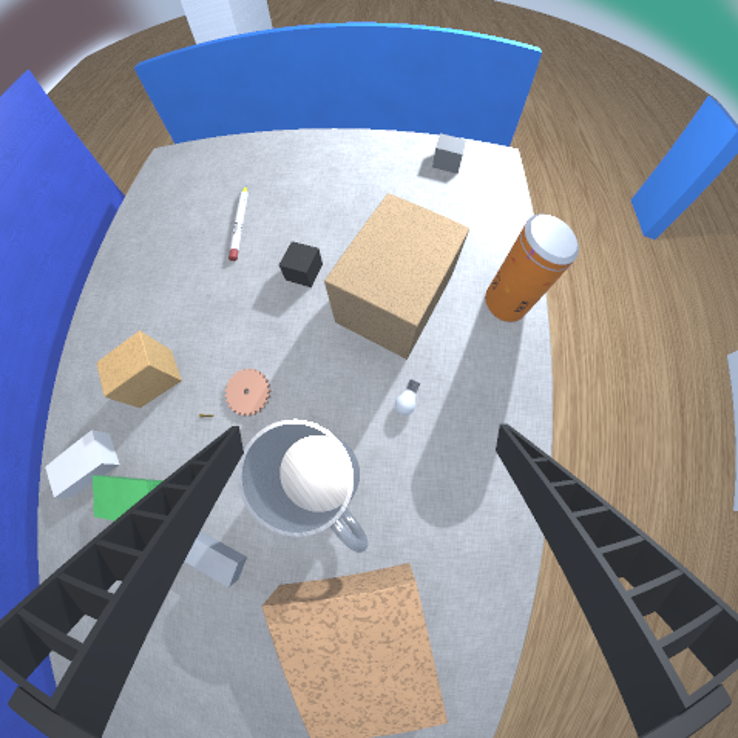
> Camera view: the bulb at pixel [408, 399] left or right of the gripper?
Right.
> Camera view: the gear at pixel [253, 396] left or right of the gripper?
Left.
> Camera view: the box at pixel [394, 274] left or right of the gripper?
Right.
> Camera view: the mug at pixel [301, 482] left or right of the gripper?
Left.
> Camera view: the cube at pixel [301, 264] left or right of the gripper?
Left.
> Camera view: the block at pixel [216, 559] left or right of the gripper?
Left.
